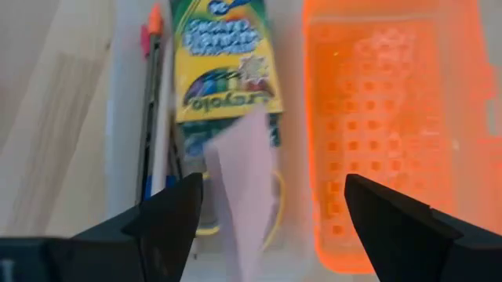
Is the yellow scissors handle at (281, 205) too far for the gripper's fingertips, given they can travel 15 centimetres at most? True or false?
False
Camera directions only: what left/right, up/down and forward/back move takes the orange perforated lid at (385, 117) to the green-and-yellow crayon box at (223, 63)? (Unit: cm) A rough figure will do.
left 14, up 3 and back 5
